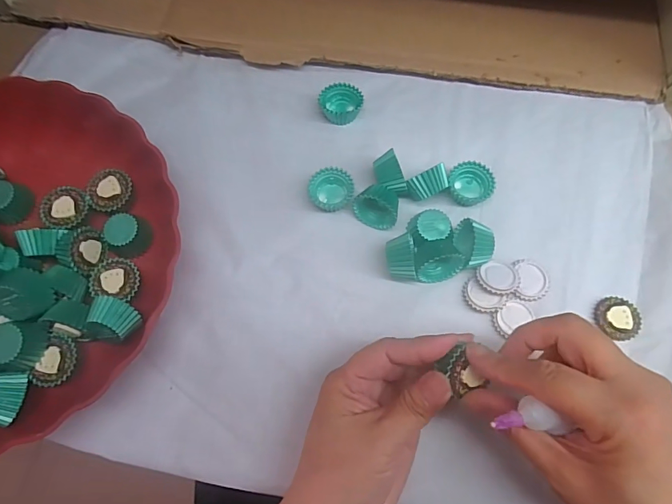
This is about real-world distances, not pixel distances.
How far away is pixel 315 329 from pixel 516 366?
0.14m

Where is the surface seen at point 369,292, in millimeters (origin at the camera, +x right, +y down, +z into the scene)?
(24, 29, 306)

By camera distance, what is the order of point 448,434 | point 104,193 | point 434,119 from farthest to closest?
point 434,119
point 104,193
point 448,434

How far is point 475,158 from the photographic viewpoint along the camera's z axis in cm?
34.1

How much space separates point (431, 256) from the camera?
0.30 m

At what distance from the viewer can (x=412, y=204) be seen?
32.6 cm

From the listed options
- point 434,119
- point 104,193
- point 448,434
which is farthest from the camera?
point 434,119

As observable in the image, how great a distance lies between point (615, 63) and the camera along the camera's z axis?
0.35m

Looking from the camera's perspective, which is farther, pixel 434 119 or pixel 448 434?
pixel 434 119

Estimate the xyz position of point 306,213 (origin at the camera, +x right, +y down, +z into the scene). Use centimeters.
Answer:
(-2.3, -2.9, 32.9)

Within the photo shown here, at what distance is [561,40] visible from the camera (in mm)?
361

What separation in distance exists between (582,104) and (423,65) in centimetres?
13.1

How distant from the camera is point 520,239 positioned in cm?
31.6

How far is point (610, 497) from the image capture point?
0.19 meters

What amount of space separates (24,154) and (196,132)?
136 mm

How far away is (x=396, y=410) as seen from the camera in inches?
9.28

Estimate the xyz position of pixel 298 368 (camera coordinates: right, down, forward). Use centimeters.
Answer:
(-2.5, 7.8, 29.1)

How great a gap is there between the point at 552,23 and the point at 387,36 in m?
0.14

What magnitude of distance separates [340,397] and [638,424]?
13.9 centimetres

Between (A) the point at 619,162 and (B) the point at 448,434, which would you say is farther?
(A) the point at 619,162

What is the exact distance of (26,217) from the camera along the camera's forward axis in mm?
328
